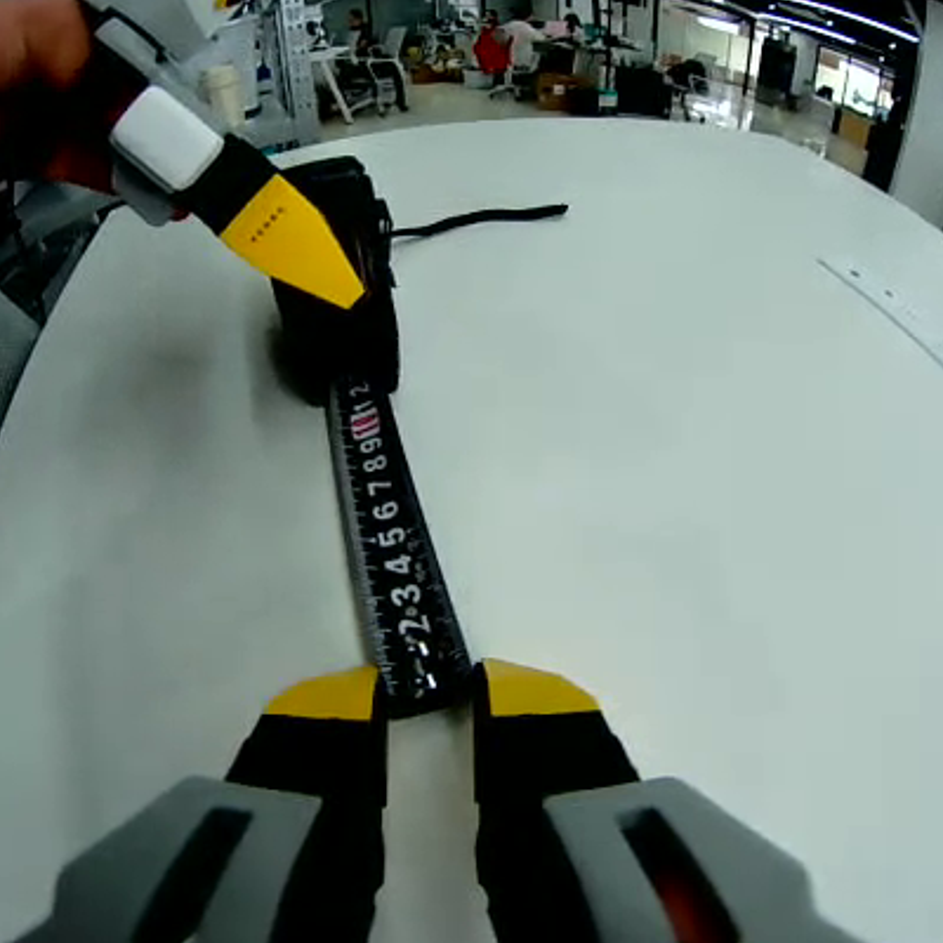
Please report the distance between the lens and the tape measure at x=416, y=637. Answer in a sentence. The estimated depth of the tape measure at x=416, y=637 from the camera is 11.4 centimetres.
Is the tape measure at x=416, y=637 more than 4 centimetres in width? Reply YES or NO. NO.
